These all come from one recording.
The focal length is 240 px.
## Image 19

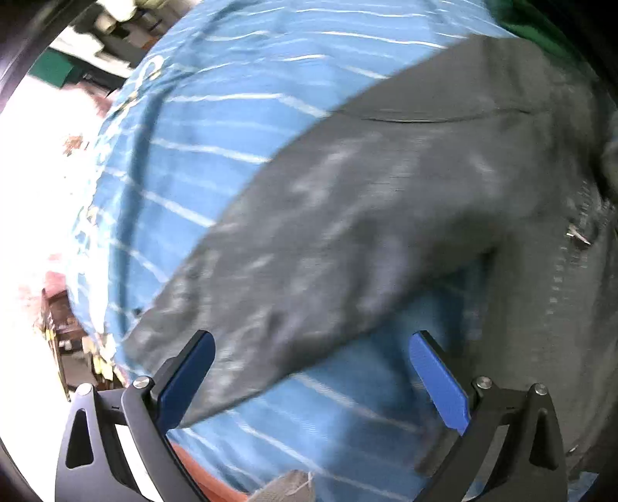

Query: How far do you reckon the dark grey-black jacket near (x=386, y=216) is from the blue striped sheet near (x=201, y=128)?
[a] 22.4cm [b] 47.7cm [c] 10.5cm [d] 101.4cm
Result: a
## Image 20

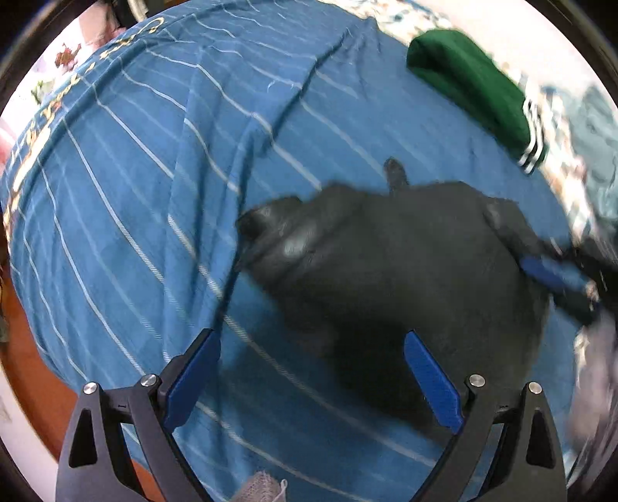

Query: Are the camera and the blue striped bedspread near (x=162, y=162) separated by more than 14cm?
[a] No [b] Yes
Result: b
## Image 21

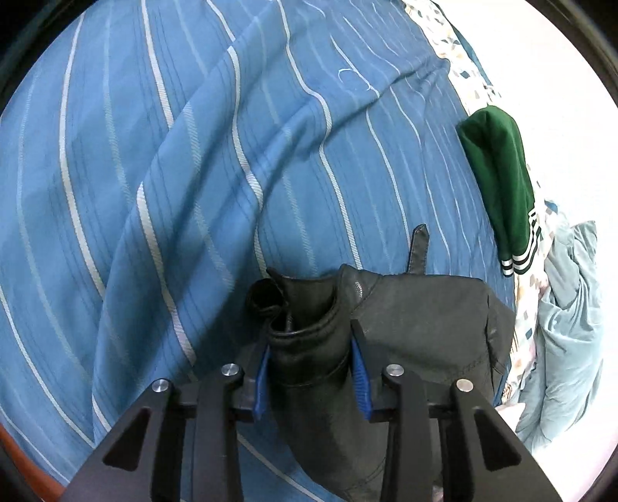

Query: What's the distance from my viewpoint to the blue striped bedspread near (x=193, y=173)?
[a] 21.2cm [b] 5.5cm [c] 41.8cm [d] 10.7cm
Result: d
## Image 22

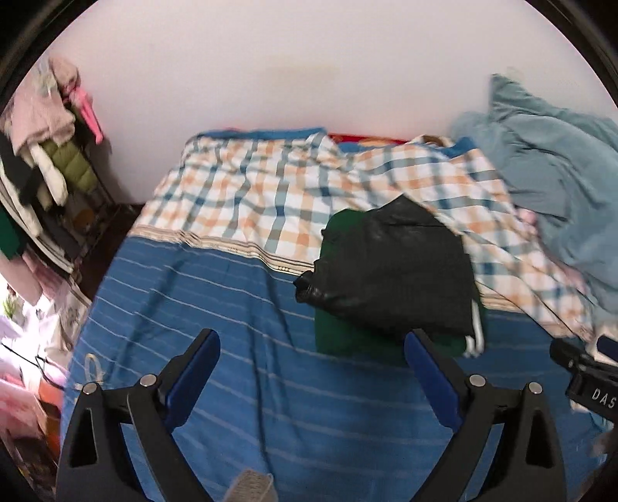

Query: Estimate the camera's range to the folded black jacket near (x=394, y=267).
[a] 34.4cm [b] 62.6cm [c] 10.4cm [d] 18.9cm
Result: a
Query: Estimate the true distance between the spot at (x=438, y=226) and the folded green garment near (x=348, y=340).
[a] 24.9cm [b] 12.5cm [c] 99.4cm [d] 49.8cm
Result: a
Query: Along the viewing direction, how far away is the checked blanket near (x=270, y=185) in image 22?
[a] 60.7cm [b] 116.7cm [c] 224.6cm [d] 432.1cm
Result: a
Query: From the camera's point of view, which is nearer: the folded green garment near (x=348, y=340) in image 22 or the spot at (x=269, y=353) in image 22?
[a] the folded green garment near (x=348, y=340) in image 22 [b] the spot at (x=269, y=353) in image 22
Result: a
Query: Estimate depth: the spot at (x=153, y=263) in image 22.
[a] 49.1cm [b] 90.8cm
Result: a
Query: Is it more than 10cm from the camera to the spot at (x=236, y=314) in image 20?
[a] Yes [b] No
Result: a
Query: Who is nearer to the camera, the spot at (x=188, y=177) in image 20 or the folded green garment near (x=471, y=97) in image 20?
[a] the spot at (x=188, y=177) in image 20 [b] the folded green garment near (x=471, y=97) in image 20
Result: a
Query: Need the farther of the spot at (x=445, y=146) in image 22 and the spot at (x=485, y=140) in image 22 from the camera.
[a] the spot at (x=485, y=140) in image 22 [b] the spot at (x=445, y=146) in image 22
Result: b
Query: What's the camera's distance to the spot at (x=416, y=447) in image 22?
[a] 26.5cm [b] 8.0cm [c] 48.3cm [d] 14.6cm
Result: a
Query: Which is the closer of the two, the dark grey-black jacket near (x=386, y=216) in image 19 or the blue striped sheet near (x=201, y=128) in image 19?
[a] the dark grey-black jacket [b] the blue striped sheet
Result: a
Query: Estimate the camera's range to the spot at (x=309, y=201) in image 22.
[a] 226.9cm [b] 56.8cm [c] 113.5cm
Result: b
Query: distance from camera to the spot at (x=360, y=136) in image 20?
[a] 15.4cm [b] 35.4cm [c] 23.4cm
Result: c
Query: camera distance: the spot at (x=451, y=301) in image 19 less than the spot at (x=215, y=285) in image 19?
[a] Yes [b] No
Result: a
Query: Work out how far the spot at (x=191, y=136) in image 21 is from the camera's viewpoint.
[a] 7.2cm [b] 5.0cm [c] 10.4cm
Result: c
